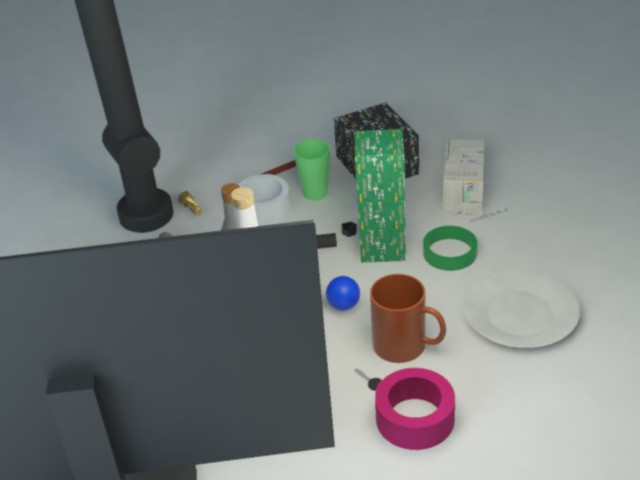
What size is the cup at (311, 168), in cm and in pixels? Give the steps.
Actual size ~ 11.0 cm
Opposite edges: (311, 139), (311, 199)
Size in the image = 199 - 139 = 60 px
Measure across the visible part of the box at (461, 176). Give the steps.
Actual size ~ 6.6 cm
Opposite edges: (444, 176), (482, 177)
Size in the image = sqrt((482 - 444)**2 + (177 - 176)**2) = 38 px
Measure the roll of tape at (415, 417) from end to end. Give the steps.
Actual size ~ 12.2 cm
Opposite edges: (415, 367), (415, 449)
Size in the image = 449 - 367 = 82 px
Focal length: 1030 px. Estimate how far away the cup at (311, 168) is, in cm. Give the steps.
Distance = focal length * actual size / size in the image = 1030 * 11.0 / 60 = 188.8 cm
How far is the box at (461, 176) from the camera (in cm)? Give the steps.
Distance = focal length * actual size / size in the image = 1030 * 6.6 / 38 = 178.9 cm
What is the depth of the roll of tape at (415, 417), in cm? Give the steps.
Distance = focal length * actual size / size in the image = 1030 * 12.2 / 82 = 153.2 cm
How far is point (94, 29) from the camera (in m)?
1.636
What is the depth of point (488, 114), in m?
2.106
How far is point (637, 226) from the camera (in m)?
1.800
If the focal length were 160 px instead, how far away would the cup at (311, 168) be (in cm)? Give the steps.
Distance = focal length * actual size / size in the image = 160 * 11.0 / 60 = 29.3 cm
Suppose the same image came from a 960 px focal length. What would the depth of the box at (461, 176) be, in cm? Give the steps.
Distance = focal length * actual size / size in the image = 960 * 6.6 / 38 = 166.7 cm
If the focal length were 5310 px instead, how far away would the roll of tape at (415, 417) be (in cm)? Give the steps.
Distance = focal length * actual size / size in the image = 5310 * 12.2 / 82 = 790.0 cm
